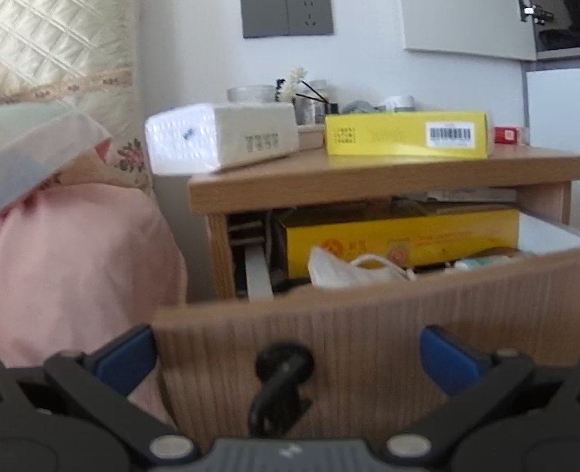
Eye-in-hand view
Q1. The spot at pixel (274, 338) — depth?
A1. Approximately 0.13 m.

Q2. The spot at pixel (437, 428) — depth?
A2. Approximately 0.06 m.

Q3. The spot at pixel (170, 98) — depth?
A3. Approximately 0.68 m.

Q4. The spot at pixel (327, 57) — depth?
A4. Approximately 0.71 m.

